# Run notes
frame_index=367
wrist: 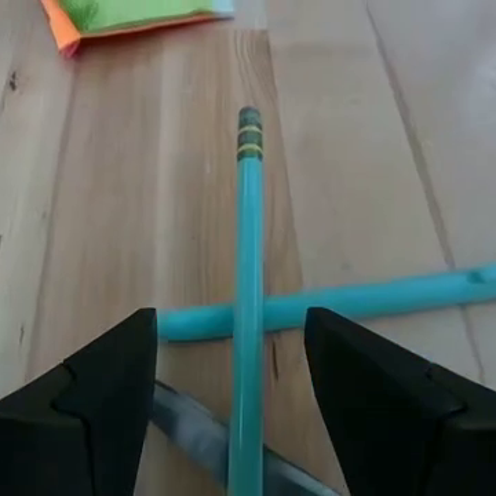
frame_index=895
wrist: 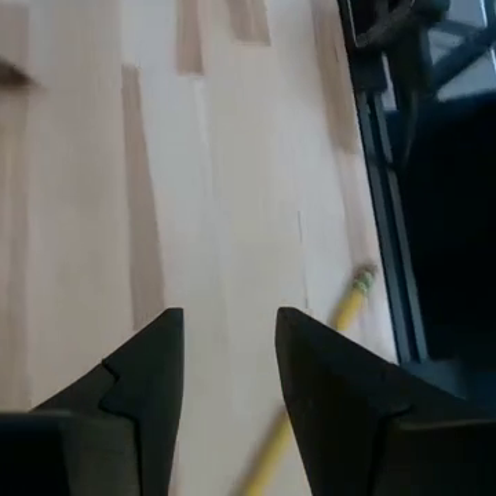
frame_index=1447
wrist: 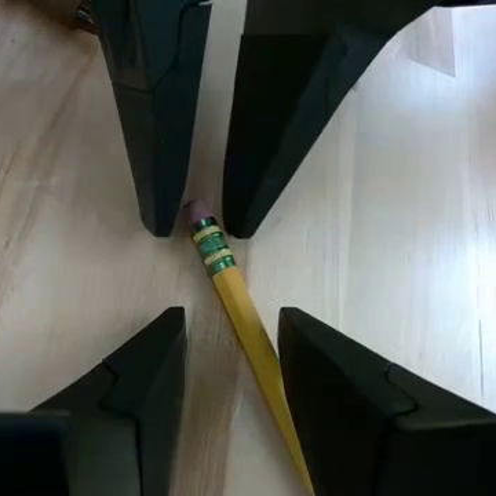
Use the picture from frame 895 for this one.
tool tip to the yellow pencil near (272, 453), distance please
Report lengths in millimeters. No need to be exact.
119 mm.
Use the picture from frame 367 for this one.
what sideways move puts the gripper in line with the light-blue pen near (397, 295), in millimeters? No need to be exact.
Right 46 mm.
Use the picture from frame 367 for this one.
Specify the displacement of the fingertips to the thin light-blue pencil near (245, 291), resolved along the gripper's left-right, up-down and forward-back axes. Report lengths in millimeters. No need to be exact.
Right 4 mm, up 3 mm, forward 16 mm.
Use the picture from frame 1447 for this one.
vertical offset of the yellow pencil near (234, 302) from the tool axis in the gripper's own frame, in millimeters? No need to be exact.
Up 4 mm.
